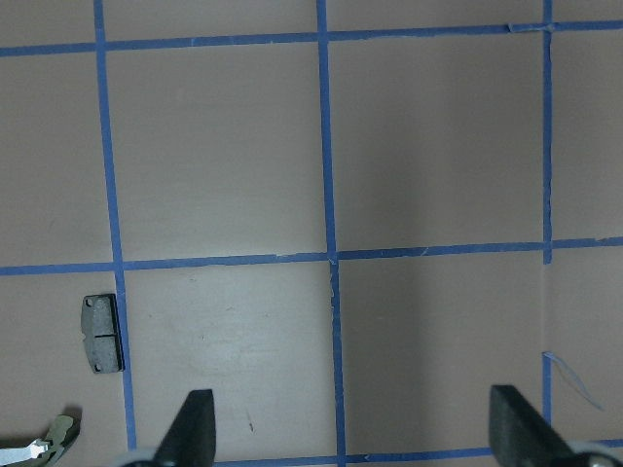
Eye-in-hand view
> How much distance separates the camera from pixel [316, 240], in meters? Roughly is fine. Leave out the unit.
0.51
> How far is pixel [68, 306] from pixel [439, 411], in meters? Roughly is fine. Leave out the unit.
0.44
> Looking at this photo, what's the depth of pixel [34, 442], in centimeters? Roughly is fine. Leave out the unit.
50
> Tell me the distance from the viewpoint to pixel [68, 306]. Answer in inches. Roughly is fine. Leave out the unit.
20
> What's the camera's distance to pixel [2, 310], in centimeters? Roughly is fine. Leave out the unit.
51
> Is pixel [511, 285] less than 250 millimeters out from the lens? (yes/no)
no
